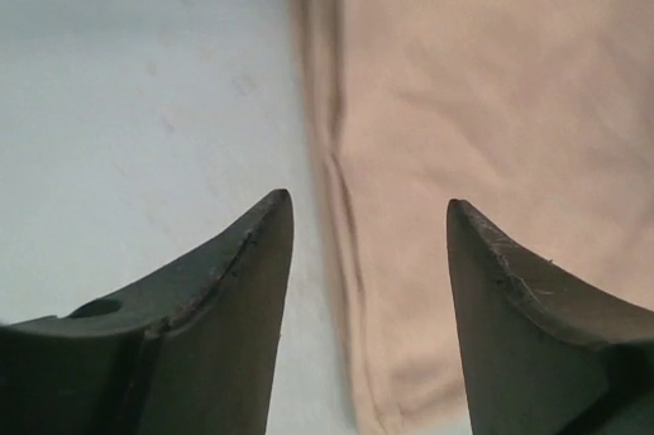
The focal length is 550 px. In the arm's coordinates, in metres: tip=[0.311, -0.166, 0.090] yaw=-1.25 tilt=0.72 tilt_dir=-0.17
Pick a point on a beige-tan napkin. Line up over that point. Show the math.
Beige-tan napkin: at (520, 39)
Going straight down, the gripper lands at: (292, 143)
Offset right in the picture ≈ 0.109 m
Offset up in the picture ≈ 0.039 m
Picture right, in the arm's axes = (cos(yaw), sin(yaw)) = (cos(-1.25), sin(-1.25)) = (0.315, -0.949)
Picture up, in the arm's axes = (-sin(yaw), cos(yaw)) = (0.949, 0.315)
Move = offset right × picture right + offset up × picture up = 0.109 × (0.315, -0.949) + 0.039 × (0.949, 0.315) = (0.071, -0.091) m
Goal = tip + move = (0.311, -0.166) + (0.071, -0.091) = (0.382, -0.257) m
Distance to move = √(0.071² + (-0.091)²) = 0.115 m
Already lined up (within 0.02 m)? 0.115 ≥ 0.02, so no
